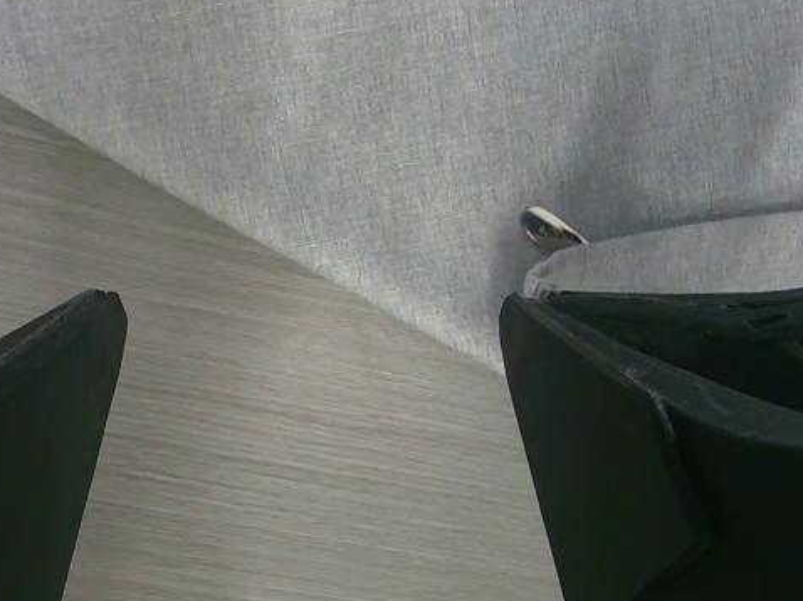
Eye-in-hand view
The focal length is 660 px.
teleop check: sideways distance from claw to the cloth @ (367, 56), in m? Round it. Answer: The lateral move that lines the hand up with the cloth @ (367, 56) is 0.02 m to the right.
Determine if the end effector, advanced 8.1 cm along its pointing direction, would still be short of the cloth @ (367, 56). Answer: Yes
